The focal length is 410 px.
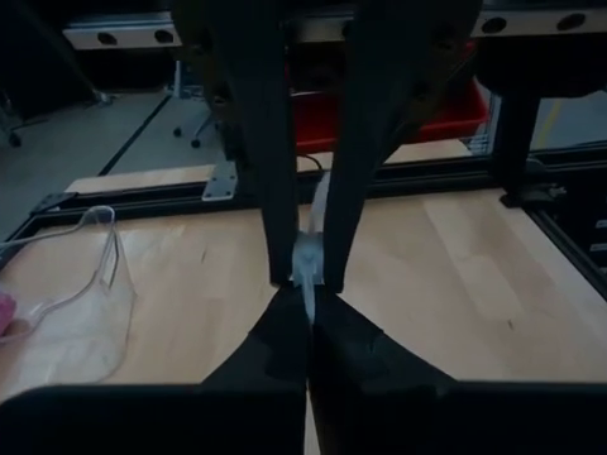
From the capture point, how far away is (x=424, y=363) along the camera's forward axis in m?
0.067

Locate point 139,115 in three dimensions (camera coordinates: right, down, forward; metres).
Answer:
(-1.564, -1.067, 3.773)

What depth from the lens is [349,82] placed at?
0.103 metres

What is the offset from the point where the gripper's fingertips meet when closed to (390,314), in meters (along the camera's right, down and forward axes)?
(0.086, 0.067, 0.310)

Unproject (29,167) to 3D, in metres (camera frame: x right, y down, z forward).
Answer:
(-2.134, -0.470, 2.993)

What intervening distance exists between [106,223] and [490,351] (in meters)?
0.549

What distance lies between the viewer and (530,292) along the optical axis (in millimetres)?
430

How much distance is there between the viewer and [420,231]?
53.5cm

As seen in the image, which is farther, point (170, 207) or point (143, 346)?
point (170, 207)

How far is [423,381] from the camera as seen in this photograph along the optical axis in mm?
59

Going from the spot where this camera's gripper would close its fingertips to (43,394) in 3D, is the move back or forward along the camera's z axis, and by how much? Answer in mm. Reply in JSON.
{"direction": "back", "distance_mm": 77}

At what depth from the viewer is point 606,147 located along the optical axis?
2.081 ft

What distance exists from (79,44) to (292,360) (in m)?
0.130

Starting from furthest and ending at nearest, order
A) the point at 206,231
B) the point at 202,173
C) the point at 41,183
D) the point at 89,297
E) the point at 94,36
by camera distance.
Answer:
1. the point at 41,183
2. the point at 202,173
3. the point at 206,231
4. the point at 89,297
5. the point at 94,36

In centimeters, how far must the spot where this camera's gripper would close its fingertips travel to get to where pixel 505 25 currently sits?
9.8

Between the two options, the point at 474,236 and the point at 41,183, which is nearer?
the point at 474,236

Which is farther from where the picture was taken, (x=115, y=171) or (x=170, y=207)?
(x=115, y=171)

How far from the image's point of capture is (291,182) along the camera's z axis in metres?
0.106

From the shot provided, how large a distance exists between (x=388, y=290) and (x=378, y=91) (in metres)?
0.366

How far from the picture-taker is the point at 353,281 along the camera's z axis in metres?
0.464

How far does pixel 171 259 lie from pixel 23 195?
8.839 ft

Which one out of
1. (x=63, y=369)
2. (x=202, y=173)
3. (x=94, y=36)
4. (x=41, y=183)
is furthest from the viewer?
(x=41, y=183)

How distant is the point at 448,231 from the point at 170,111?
3727 millimetres

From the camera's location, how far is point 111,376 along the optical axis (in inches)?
14.74

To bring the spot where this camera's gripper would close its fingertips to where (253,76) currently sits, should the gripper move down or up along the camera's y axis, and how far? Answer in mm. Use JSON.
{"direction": "up", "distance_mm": 59}

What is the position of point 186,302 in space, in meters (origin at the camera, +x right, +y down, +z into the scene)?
(-0.134, 0.086, 0.456)

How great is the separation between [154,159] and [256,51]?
2.993 m
